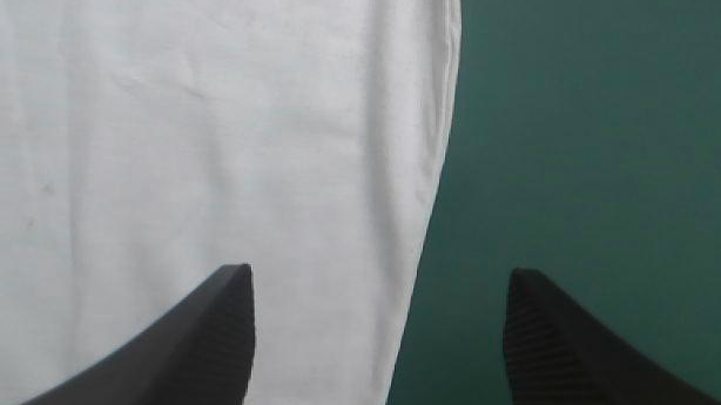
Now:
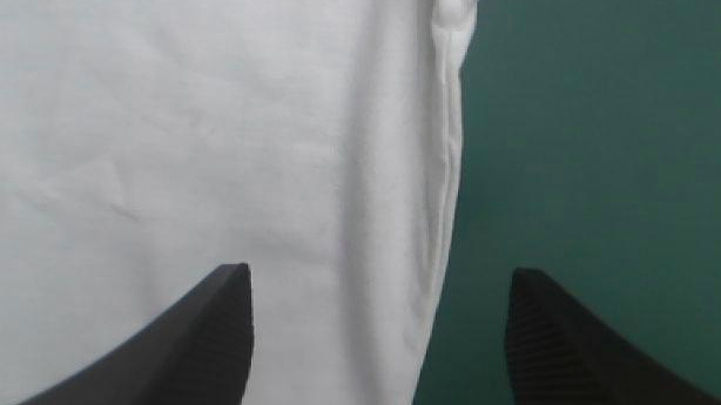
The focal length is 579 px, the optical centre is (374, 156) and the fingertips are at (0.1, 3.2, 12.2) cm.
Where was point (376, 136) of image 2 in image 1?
[393, 28]
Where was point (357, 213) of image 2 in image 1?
[378, 92]
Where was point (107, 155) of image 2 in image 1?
[181, 47]
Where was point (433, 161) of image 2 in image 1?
[438, 48]
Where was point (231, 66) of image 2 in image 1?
out of view
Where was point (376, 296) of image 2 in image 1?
[393, 160]
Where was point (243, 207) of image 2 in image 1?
[287, 90]
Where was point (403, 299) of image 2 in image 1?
[415, 162]
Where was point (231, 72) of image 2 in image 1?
out of view
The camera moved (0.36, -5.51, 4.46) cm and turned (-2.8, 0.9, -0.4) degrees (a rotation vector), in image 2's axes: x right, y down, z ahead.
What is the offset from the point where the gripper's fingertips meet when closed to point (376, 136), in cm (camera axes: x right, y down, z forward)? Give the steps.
Same point in image 1: (393, 28)
Lens distortion: small
Corrected for the turn = (393, 28) rotated by (2.8, -0.9, 0.4) degrees = (385, -2)
Disparity in y = -2 − 136 = -138 px
Pixels from centre = -2 − 156 = -158 px
Depth = (focal length × move down − pixels from centre × move ahead) / disparity = (579 × (-5.51) − (-158) × 4.46) / (-138) = (-3190.29 − (-704.68)) / (-138) = -2485.61 / (-138) = 18.0 cm
Right of the camera = (x − centre x) × depth / focal length = (376 − 374) × 18.0 / 579 = 0.1 cm
Down from the camera = (y − centre y) × depth / focal length = (136 − 156) × 18.0 / 579 = -0.6 cm
Offset = (right, down, depth) − fingertips = (0.1, -0.6, 18.0) − (0.1, 3.2, 12.2) = (0.0, -3.8, 5.8) cm
Between the fingers? no
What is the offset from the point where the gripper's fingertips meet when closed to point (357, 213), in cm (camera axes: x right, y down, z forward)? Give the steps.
Same point in image 1: (378, 92)
Lens distortion: small
Corrected for the turn = (378, 92) rotated by (2.8, -0.9, 0.4) degrees = (369, 63)
Disparity in y = 63 − 213 = -150 px
Pixels from centre = 63 − 156 = -93 px
Depth = (focal length × move down − pixels from centre × move ahead) / disparity = (579 × (-5.51) − (-93) × 4.46) / (-150) = (-3190.29 − (-414.78)) / (-150) = -2775.51 / (-150) = 18.5 cm
Right of the camera = (x − centre x) × depth / focal length = (357 − 374) × 18.5 / 579 = -0.5 cm
Down from the camera = (y − centre y) × depth / focal length = (213 − 156) × 18.5 / 579 = 1.8 cm
Offset = (right, down, depth) − fingertips = (-0.5, 1.8, 18.5) − (0.1, 3.2, 12.2) = (-0.6, -1.4, 6.3) cm
Between the fingers? no
